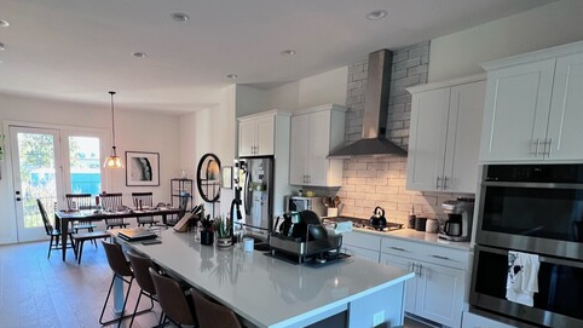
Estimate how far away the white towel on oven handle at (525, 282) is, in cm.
237.1
